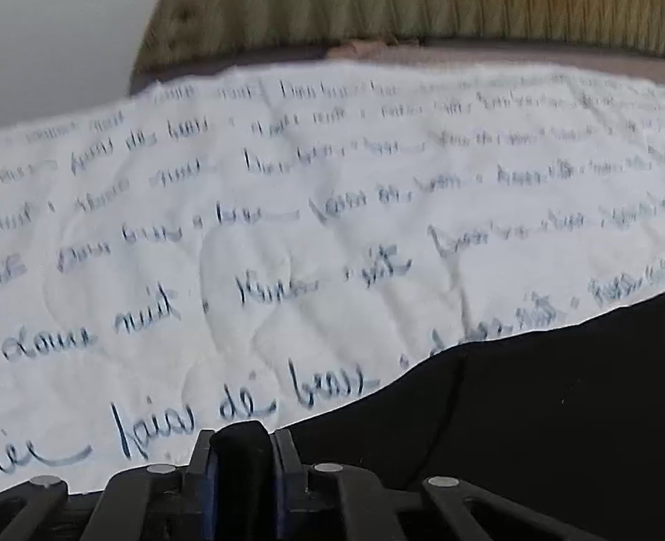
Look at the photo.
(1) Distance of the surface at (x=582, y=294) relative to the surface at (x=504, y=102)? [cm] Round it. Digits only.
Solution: 31
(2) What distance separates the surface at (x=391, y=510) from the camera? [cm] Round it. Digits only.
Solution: 8
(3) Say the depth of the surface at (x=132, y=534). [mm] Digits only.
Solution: 69
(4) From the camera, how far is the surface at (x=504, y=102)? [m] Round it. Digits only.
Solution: 0.52
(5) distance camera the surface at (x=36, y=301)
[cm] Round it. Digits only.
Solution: 24
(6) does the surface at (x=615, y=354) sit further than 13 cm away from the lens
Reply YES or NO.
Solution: YES
